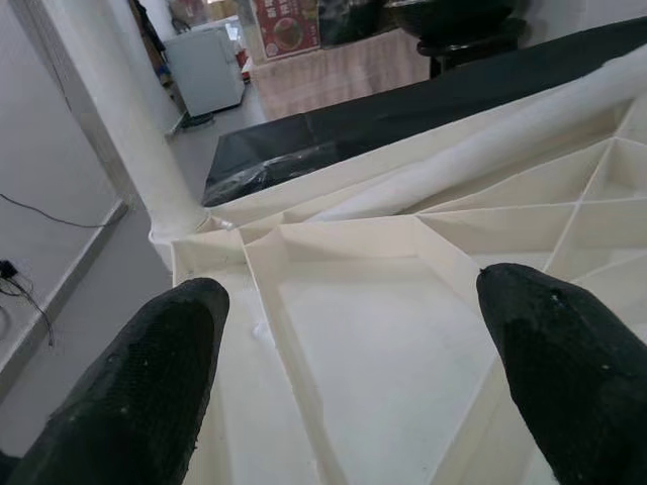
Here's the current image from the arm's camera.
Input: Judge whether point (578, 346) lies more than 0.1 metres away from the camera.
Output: Nope
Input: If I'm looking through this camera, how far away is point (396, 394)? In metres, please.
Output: It's 0.207 metres away.
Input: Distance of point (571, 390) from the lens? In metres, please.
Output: Roughly 0.068 metres from the viewpoint.
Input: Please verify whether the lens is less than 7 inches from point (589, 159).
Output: Nope
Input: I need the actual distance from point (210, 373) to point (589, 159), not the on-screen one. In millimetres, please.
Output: roughly 318 millimetres
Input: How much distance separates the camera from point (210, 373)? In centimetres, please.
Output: 8.9 centimetres.
